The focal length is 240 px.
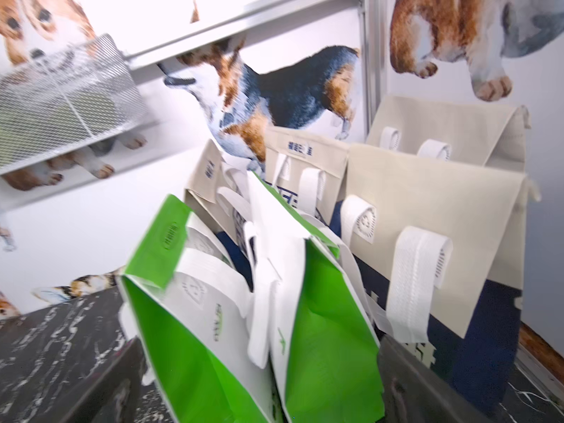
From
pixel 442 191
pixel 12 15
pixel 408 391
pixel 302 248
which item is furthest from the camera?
pixel 12 15

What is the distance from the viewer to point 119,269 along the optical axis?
0.58 metres

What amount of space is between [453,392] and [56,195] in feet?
2.23

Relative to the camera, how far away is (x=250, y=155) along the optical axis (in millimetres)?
525

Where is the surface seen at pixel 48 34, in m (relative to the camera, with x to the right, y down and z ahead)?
(-0.395, -0.280, 0.369)

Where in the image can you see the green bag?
(329,329)

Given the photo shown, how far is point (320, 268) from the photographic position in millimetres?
160

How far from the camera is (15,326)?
531mm

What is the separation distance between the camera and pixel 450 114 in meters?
0.27

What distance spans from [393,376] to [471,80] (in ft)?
1.26

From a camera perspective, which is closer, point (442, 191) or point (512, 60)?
point (442, 191)

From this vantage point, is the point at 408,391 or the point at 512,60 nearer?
the point at 408,391

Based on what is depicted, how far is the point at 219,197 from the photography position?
0.966 ft

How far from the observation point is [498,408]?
25.5cm

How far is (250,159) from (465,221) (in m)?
0.44

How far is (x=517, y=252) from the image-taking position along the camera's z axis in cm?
14.9

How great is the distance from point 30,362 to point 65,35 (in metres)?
0.58

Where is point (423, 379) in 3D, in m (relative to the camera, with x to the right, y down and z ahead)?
(0.040, 0.045, 0.071)
